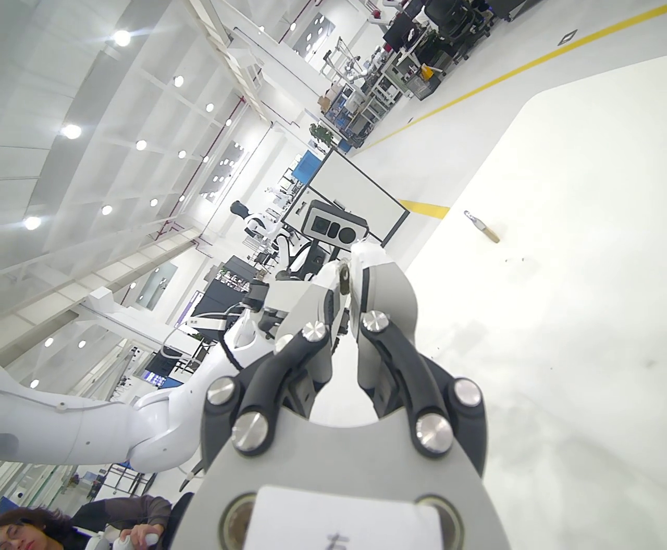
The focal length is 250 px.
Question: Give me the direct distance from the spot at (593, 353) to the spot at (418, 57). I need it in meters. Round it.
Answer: 4.53 meters

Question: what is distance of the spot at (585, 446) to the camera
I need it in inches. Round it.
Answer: 7 inches

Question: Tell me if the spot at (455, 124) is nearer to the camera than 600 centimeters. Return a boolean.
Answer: True

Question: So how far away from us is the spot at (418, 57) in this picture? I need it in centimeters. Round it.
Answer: 350 centimeters

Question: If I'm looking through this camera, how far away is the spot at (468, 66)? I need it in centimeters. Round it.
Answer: 301 centimeters

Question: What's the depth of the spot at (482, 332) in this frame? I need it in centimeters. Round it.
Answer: 32 centimeters

